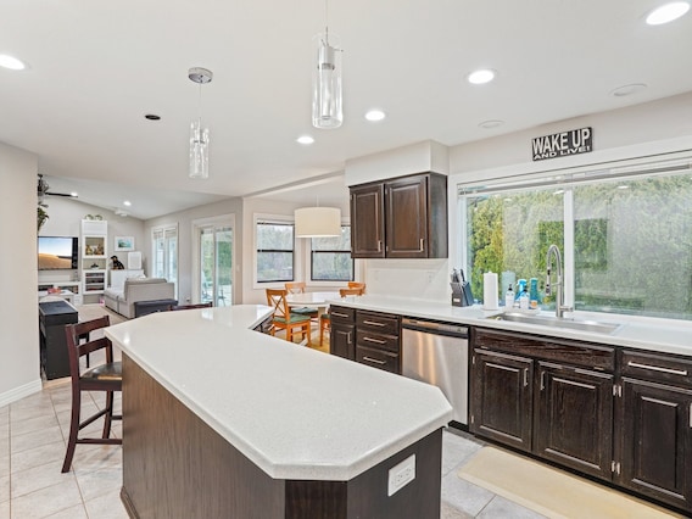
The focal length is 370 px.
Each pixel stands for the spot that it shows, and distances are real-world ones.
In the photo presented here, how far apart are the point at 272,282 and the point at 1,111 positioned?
5.08 meters

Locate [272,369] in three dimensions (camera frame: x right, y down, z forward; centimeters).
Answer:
(-29, 43, 146)

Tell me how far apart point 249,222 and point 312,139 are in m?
3.79

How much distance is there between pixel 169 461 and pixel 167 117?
2.44m

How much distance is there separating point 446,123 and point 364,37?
4.69 ft

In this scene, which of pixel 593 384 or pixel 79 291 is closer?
pixel 593 384

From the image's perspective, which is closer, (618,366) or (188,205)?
(618,366)

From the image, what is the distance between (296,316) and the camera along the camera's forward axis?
5.50 m

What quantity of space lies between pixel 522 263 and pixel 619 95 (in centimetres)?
142

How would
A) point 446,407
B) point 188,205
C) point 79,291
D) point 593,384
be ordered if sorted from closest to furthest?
point 446,407 → point 593,384 → point 188,205 → point 79,291

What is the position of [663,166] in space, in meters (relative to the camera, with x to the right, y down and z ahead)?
(2.16, -0.64, 2.64)

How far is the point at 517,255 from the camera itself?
11.2 ft

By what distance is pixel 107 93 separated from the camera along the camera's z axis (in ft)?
7.78

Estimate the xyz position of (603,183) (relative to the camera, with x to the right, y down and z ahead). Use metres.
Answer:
(1.95, -0.58, 2.91)

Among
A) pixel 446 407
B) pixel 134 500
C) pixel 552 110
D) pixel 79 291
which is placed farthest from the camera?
pixel 79 291

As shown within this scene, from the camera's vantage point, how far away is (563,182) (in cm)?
308

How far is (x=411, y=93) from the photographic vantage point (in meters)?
2.49

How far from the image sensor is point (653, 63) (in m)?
2.14

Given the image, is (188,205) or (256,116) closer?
(256,116)

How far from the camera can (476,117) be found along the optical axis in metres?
2.94

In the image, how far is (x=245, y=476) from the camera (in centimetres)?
104

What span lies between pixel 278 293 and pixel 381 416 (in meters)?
4.32

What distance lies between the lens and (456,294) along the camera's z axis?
3.50 metres
